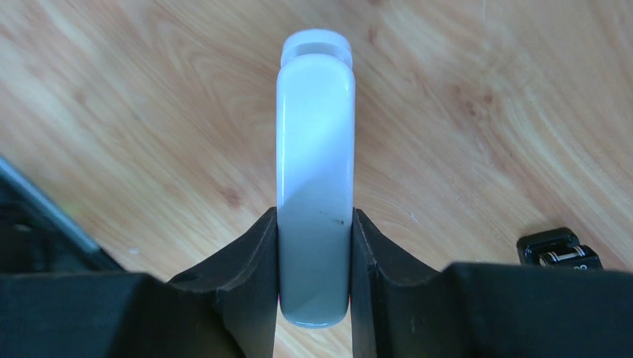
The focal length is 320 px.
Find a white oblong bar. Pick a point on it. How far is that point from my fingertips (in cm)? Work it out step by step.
Where the fingertips would meet: at (300, 216), depth ~ 14.9 cm
White oblong bar: at (315, 78), depth ~ 10.9 cm
Forward = object depth - fingertip depth = 10.9 - 14.9 = -4.0 cm
Right of the fingertips ~ 0.7 cm
Down from the fingertips ~ -5.1 cm
Total distance = sqrt(forward**2 + right**2 + down**2) = sqrt((-4.0)**2 + 0.7**2 + (-5.1)**2) = 6.5 cm
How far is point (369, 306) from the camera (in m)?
0.081
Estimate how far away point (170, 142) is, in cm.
22.7
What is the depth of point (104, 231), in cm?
25.5
